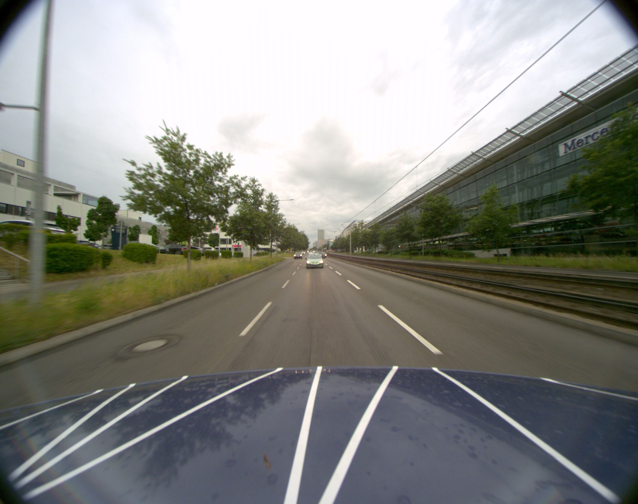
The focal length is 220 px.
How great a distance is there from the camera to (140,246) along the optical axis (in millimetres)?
16775

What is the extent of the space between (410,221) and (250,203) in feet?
131

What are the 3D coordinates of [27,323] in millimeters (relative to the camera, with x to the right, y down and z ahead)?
(-5913, 1392, 4532)

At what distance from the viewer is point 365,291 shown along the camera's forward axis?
9.31 m

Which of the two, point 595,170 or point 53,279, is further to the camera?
point 595,170

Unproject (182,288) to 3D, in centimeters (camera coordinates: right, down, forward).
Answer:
(-520, 127, 843)

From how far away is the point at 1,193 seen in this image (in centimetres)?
3243

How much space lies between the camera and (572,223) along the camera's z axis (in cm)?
4630

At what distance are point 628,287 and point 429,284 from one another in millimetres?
6420

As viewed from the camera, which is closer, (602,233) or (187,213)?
(187,213)

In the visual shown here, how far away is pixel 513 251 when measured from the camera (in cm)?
4025

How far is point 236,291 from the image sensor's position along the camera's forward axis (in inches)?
406

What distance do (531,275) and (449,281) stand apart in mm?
3765

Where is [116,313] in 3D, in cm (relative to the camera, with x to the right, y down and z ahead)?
(-521, 151, 573)

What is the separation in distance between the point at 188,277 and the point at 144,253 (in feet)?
31.3

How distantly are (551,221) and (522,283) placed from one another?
1403 inches

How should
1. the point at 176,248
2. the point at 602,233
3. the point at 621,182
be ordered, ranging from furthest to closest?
the point at 602,233
the point at 176,248
the point at 621,182

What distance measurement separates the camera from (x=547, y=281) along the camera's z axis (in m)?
10.4

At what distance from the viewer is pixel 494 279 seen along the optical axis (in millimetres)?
11182

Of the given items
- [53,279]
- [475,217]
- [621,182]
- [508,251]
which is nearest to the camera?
[53,279]

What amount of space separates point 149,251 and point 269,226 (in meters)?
11.1

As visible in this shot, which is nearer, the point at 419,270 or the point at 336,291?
the point at 336,291

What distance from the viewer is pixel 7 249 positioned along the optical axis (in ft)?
34.5
